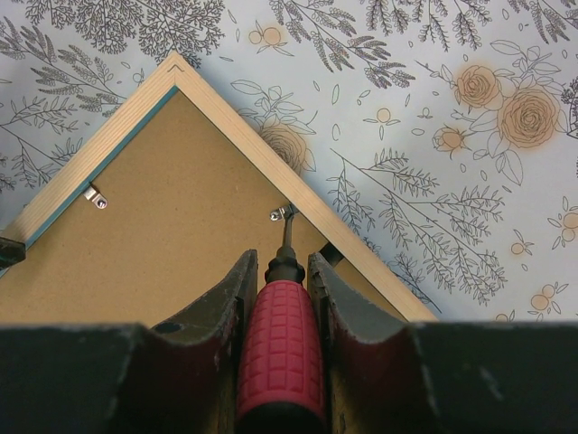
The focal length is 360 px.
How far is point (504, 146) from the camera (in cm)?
23.8
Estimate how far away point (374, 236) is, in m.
0.243
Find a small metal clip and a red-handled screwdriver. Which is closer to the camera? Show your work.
Small metal clip: pixel (91, 193), depth: about 22.7 cm
Red-handled screwdriver: pixel (280, 386), depth: about 8.0 cm
Comparison: 8.0 < 22.7
Answer: red-handled screwdriver
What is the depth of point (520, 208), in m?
0.242
